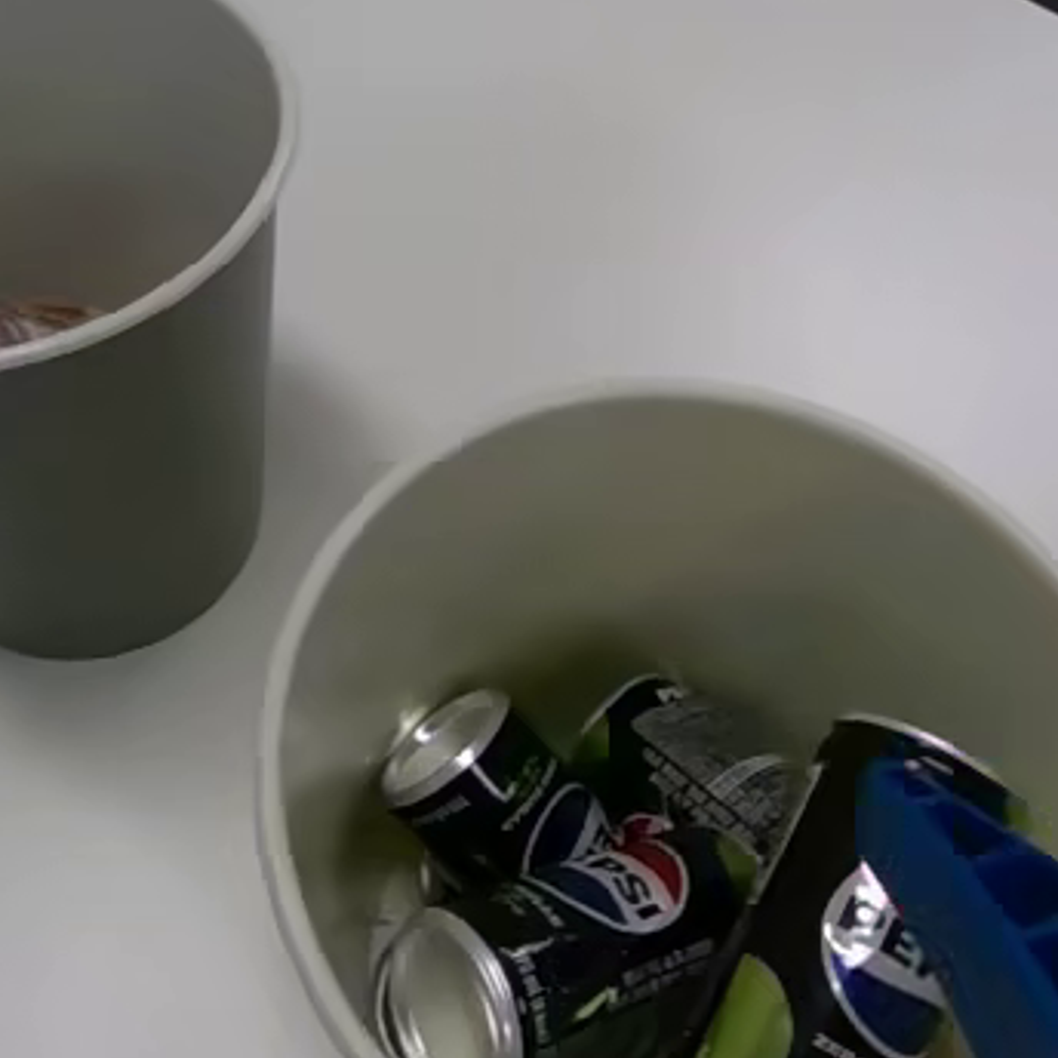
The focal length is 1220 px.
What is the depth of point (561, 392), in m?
0.326
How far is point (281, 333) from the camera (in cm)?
64.0
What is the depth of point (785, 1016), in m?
0.283
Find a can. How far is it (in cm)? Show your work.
Location: (475, 785)
Endpoints: (428, 849), (548, 748)
Size in the image = sqrt((548 - 428)^2 + (849 - 748)^2) = 157 px
Real size ≈ 5.0 cm
Depth = focal length * real size / size in the image = 1220 * 5.0 / 157 = 38.9 cm
